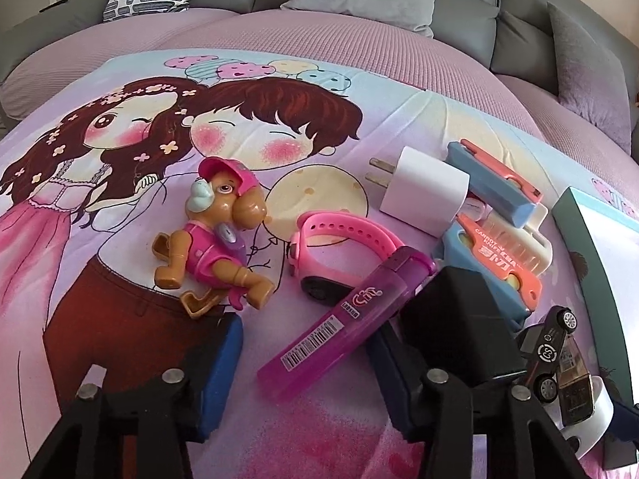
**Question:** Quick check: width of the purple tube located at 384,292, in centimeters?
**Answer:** 1.6 centimeters

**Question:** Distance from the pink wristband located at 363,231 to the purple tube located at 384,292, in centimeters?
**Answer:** 5.6 centimeters

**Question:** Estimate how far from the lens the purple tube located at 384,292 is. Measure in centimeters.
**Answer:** 10.2 centimeters

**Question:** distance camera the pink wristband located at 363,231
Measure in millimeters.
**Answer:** 153 millimeters

